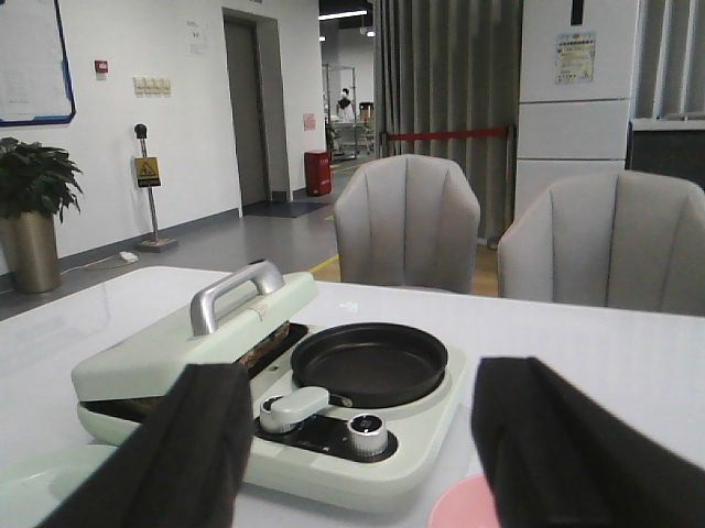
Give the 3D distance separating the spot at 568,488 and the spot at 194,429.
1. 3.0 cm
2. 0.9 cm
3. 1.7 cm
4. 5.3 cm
4
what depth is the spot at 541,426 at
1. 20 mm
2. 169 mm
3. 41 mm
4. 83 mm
4
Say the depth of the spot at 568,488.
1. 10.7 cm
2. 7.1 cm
2
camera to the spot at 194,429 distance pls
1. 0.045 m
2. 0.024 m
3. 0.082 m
3
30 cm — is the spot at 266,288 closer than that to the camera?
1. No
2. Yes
1
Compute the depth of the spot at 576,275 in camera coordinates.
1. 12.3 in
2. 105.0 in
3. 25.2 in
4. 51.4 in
4
